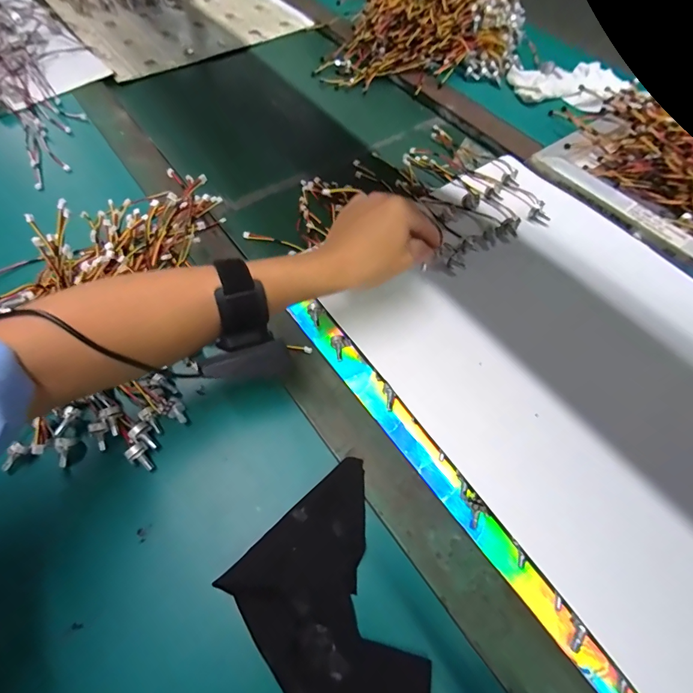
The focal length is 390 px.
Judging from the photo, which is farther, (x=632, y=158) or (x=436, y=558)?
(x=632, y=158)

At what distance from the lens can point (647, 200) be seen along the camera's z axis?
0.508m

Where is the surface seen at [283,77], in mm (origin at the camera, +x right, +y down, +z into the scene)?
(-102, -439, 639)

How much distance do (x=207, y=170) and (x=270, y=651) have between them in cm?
64.0

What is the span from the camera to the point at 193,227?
41.6 cm

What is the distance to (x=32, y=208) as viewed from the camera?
1.858ft

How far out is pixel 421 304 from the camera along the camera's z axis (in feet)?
1.414

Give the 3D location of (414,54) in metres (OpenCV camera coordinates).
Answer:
(0.112, -0.479, 0.644)

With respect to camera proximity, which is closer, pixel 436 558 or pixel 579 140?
pixel 436 558

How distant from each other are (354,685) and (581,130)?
0.686 m

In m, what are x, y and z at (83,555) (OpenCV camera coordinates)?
(-0.236, 0.188, 0.352)

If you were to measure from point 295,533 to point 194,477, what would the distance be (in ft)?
0.515

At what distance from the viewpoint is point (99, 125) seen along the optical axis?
1.883ft

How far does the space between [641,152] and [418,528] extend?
0.571 metres

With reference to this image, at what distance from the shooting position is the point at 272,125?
25.19 inches

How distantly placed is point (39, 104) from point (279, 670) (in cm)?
78.5

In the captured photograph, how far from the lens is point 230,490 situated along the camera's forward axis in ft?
1.381

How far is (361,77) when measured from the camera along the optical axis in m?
0.656

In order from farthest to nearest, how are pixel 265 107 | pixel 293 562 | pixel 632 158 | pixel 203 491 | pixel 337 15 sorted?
1. pixel 337 15
2. pixel 265 107
3. pixel 632 158
4. pixel 203 491
5. pixel 293 562

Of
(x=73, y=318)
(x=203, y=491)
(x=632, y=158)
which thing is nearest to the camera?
(x=73, y=318)

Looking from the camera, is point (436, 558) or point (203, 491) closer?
point (436, 558)

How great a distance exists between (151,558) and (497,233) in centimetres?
50.0

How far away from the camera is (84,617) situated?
0.342m
